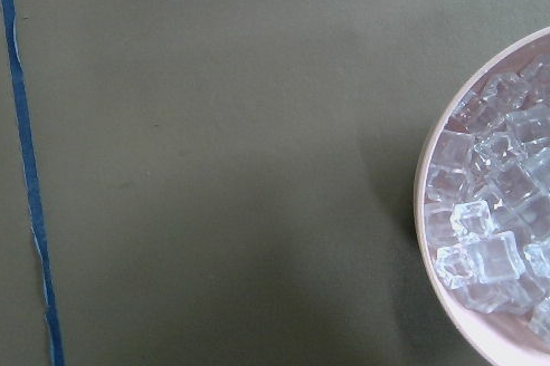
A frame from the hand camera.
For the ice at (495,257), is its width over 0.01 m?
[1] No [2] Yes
2
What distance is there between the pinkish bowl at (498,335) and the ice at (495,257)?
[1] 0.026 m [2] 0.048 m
2
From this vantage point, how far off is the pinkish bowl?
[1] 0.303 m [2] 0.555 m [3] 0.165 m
1
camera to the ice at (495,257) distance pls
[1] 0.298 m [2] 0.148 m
1
